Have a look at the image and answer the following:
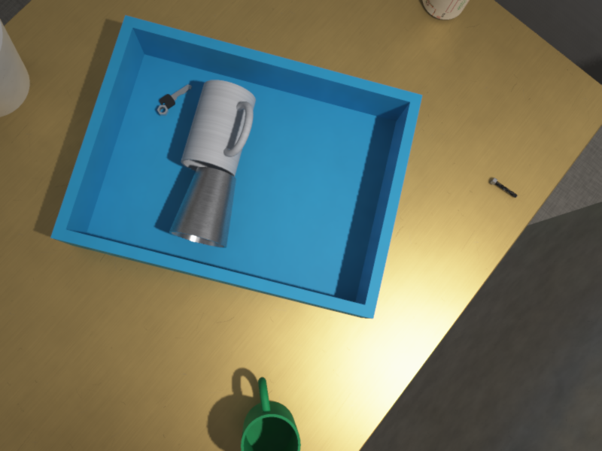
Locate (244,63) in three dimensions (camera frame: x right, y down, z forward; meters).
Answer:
(-0.076, -0.216, 0.706)

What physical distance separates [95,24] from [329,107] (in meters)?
0.355

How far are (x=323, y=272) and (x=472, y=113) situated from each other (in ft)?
1.067

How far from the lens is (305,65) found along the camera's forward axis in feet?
2.275

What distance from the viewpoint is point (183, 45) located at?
27.46 inches

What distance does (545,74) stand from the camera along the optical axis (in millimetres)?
803

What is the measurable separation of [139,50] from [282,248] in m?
0.336

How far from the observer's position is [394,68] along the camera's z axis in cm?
78.5

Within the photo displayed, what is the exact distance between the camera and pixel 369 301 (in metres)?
0.651

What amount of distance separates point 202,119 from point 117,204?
0.546 ft

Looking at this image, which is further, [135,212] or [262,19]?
[262,19]

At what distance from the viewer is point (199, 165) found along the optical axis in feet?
2.382

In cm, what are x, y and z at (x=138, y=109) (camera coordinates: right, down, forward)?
(-22.7, -16.2, 74.0)

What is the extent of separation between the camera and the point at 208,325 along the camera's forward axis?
0.704 metres

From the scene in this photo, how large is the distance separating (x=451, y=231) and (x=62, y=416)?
570 mm

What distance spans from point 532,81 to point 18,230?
0.763m

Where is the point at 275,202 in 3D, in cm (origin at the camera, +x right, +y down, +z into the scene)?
(-3.5, -3.2, 73.5)

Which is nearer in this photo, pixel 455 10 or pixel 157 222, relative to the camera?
pixel 157 222

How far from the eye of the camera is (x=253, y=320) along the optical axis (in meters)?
0.709

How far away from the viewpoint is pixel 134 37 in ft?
2.288
